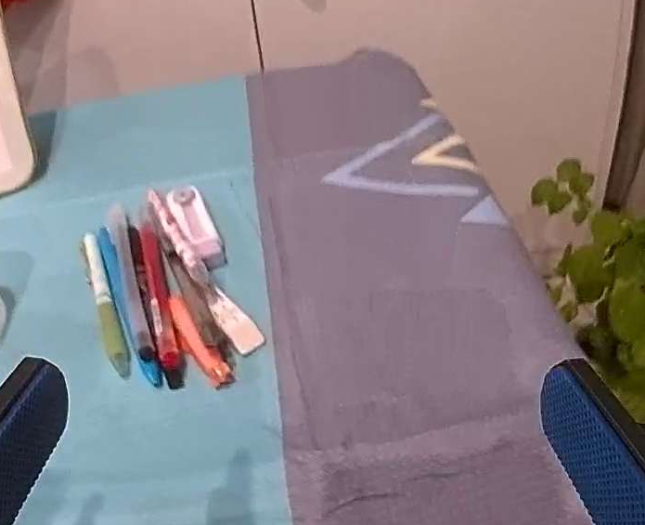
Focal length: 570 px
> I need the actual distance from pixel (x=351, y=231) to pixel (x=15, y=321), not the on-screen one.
Around 8.6 inches.
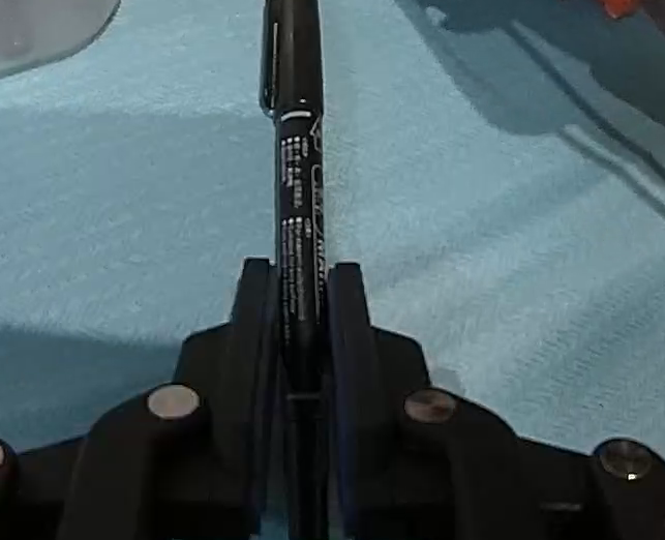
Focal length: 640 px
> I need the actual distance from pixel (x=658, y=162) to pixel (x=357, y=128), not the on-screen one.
Around 3.6 inches.
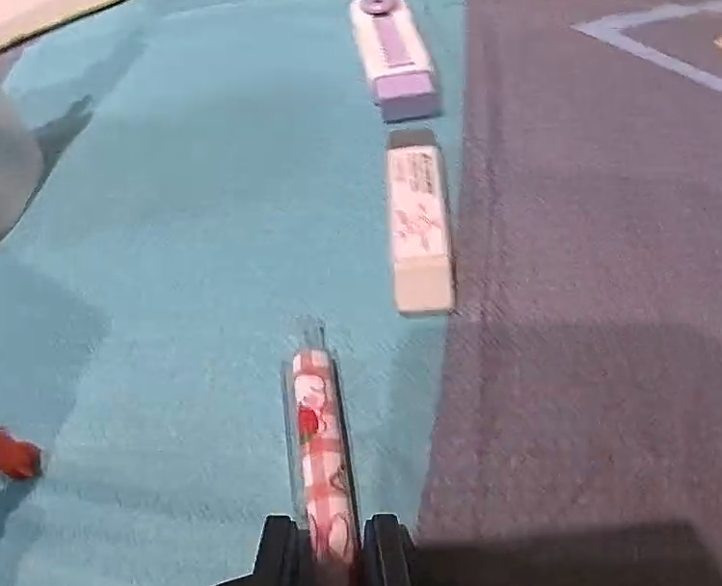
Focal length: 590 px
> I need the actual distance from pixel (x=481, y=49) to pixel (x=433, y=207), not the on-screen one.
Around 3.9 inches.
